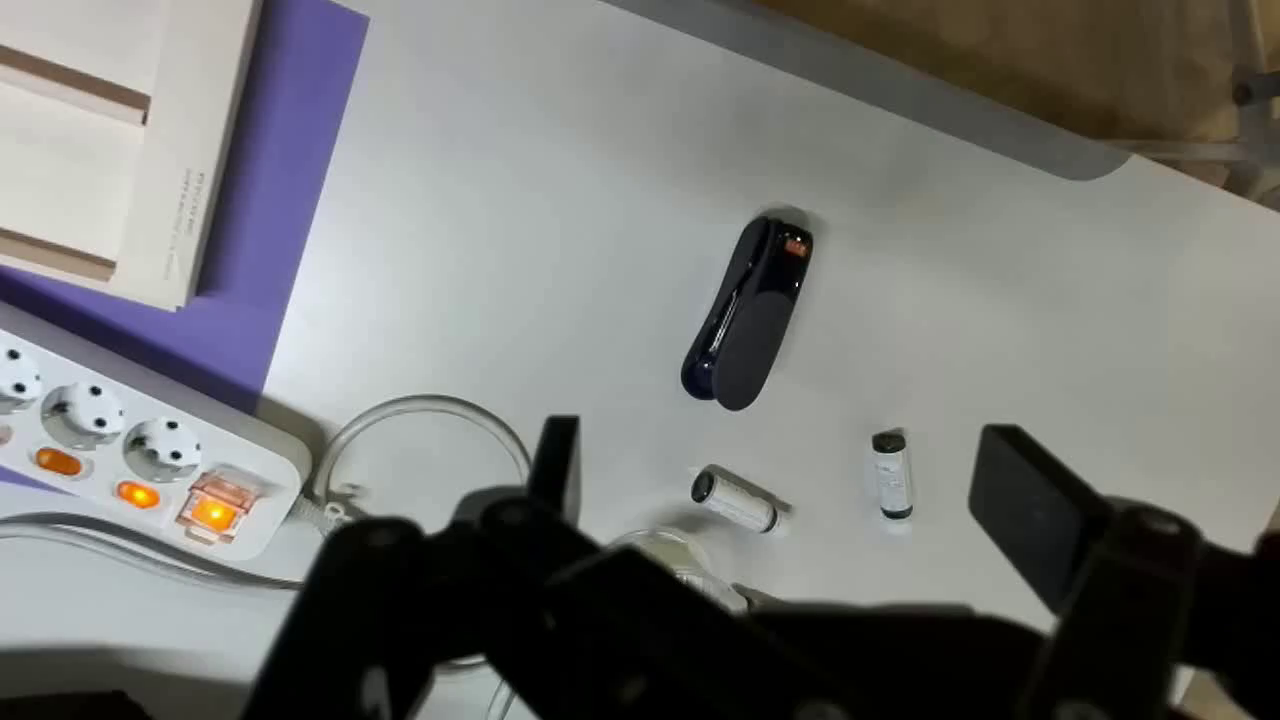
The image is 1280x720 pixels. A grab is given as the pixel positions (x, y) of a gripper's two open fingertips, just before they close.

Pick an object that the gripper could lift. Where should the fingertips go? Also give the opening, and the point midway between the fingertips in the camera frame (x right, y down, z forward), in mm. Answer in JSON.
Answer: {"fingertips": [[862, 489], [913, 475]], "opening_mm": 45, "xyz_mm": [192, 94, 578]}

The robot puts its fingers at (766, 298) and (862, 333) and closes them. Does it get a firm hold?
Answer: No

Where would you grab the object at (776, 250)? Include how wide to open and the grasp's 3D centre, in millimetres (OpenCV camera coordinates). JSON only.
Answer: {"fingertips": [[691, 298], [794, 334]], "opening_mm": 79, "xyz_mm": [67, -31, 491]}

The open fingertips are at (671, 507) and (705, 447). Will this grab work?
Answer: No

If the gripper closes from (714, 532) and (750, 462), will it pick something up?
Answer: Yes

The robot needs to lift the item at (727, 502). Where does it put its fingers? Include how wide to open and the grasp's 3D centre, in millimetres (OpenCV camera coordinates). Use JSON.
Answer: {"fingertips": [[719, 524], [750, 473]], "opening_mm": 45, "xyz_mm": [68, 101, 548]}

